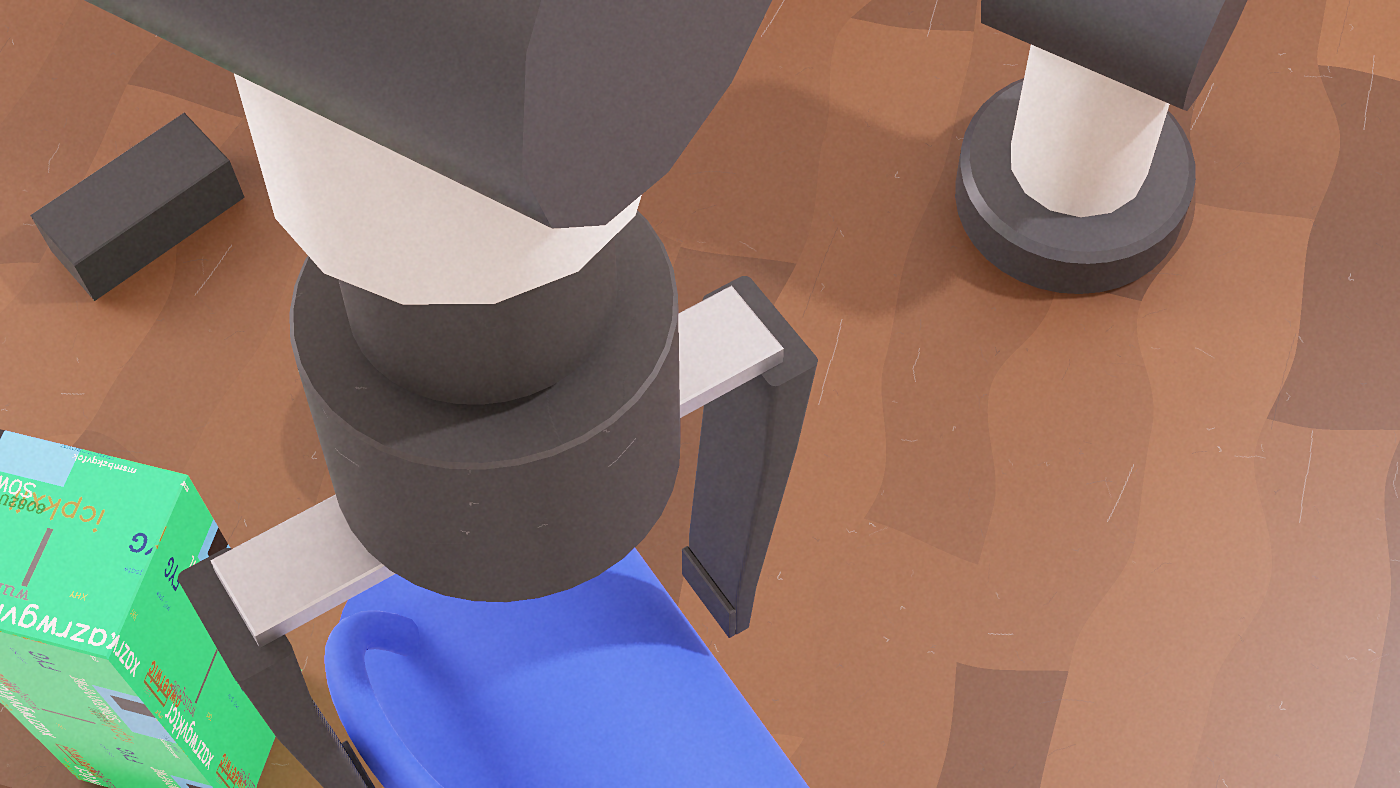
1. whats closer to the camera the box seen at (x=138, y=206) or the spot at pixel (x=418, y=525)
The spot at pixel (x=418, y=525).
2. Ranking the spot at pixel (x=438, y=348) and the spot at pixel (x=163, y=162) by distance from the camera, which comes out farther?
The spot at pixel (x=163, y=162).
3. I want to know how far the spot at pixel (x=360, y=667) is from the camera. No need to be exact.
48cm.
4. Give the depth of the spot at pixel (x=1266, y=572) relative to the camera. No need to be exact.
87cm.
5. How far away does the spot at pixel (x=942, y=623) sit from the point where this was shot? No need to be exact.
86cm.
